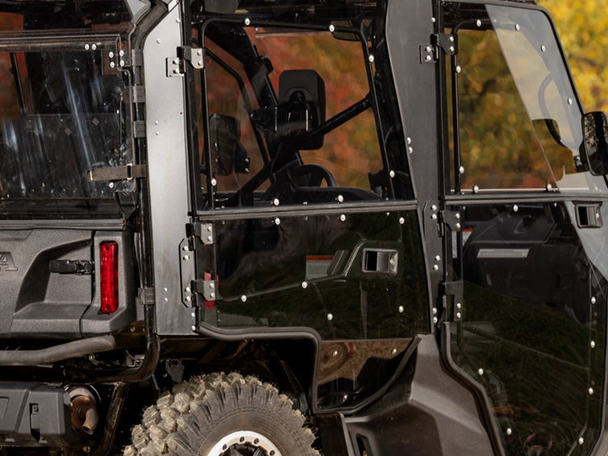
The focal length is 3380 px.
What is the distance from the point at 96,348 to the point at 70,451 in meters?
1.27

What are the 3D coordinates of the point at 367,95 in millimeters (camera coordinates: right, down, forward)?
(259, -539, 13821)

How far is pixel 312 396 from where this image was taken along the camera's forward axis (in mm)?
13800

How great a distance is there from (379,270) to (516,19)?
5.45ft

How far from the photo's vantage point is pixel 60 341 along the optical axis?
13.0 m

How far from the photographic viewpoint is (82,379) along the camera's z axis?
13207 millimetres

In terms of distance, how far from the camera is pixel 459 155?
1421cm

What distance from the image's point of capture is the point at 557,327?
48.2 feet

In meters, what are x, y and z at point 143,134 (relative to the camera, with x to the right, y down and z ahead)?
(-0.59, -0.34, 12.41)

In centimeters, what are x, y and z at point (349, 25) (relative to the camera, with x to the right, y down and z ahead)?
(19, -83, 1384)

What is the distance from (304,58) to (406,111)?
0.56m

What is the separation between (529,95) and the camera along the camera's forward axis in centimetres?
1482

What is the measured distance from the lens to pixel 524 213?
1453 centimetres

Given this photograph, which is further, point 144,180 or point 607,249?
point 607,249

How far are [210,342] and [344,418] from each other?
39.9 inches

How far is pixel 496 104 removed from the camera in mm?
14572

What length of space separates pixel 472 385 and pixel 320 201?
1.40 m

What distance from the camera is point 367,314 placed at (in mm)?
13699

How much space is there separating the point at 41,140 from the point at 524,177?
102 inches
